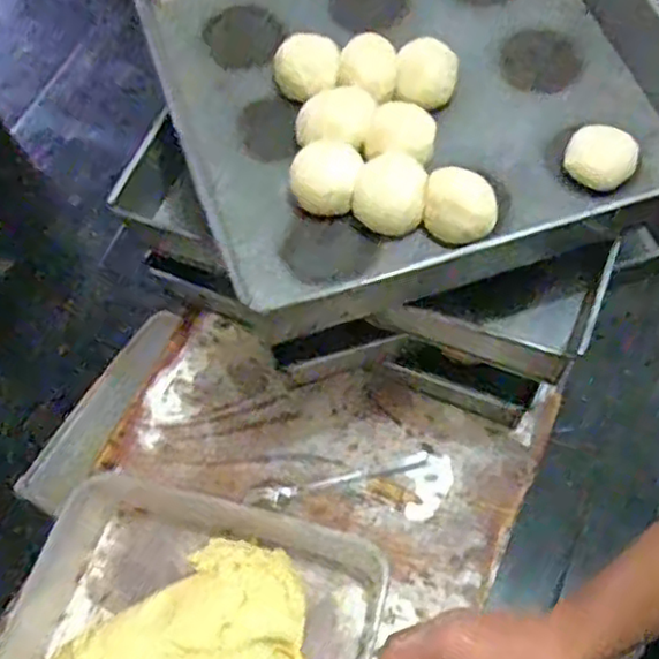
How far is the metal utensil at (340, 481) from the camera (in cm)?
73.2
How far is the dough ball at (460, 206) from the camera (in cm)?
62.2
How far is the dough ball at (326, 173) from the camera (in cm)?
64.3
